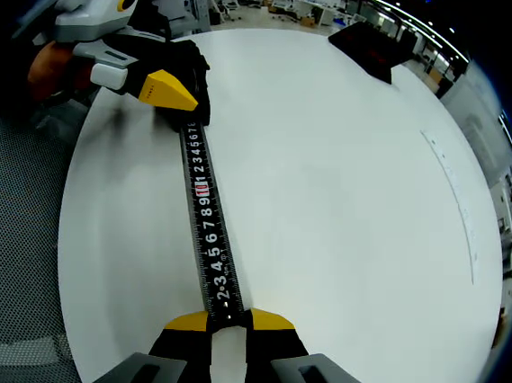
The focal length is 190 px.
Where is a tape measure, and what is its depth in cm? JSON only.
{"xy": [219, 279], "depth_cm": 11.3}
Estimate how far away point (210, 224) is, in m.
0.125
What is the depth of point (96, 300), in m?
0.128
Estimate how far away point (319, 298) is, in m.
0.124
